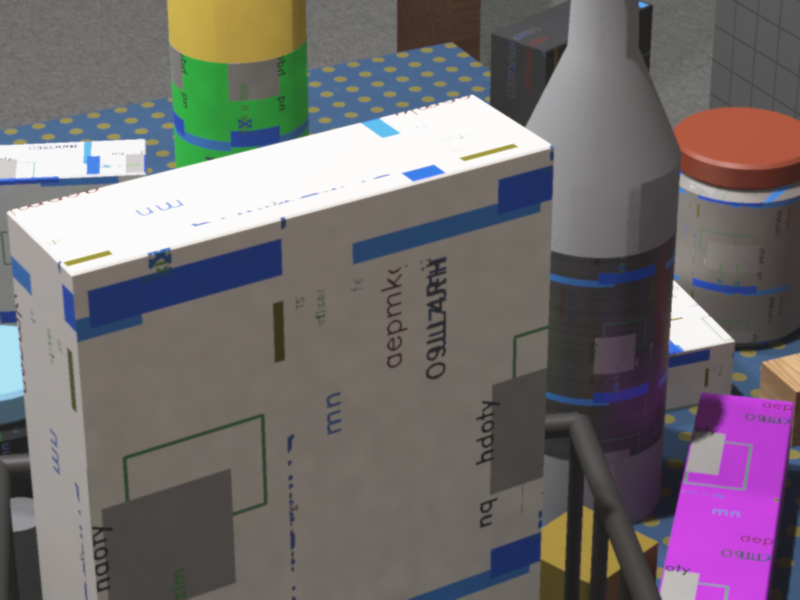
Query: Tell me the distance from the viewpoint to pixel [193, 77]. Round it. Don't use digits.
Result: one hundred twenty-seven centimetres
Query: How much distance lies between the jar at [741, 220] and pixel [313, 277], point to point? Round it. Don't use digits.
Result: forty-nine centimetres
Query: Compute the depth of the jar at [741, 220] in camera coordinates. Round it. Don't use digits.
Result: one hundred twenty-four centimetres
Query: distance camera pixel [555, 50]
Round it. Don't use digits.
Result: one hundred twenty-four centimetres
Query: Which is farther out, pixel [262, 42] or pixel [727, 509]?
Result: pixel [262, 42]
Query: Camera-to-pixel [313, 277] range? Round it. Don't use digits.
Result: eighty centimetres
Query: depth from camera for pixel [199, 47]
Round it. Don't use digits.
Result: one hundred twenty-five centimetres
